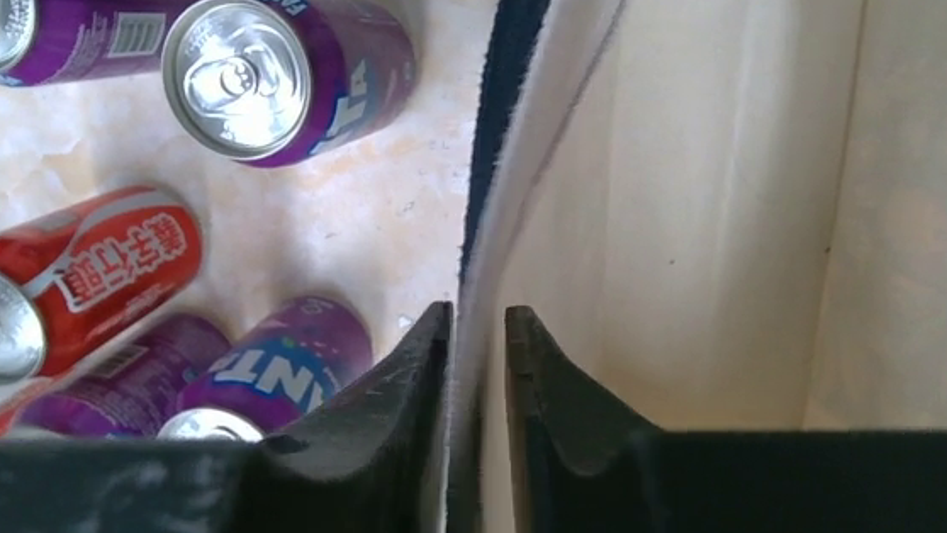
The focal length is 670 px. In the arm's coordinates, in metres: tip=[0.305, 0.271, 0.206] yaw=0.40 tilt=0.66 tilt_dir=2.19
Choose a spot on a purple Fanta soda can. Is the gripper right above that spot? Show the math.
Purple Fanta soda can: at (311, 348)
Going straight down, the gripper lands at: (548, 181)
Error right in the picture: about -0.106 m
Error up in the picture: about -0.074 m
Picture right, in the arm's axes = (cos(yaw), sin(yaw)) = (cos(0.40), sin(0.40)) = (0.921, 0.389)
Picture up, in the arm's axes = (-sin(yaw), cos(yaw)) = (-0.389, 0.921)
Move = error right * picture right + error up * picture up = -0.106 * (0.921, 0.389) + (-0.074) * (-0.389, 0.921) = (-0.069, -0.109) m
Goal = tip + move = (0.305, 0.271) + (-0.069, -0.109) = (0.236, 0.162) m
Length of the move = sqrt((-0.069)^2 + (-0.109)^2) = 0.129 m
Lined up (within 0.02 m)? 0.129 >= 0.02, so no
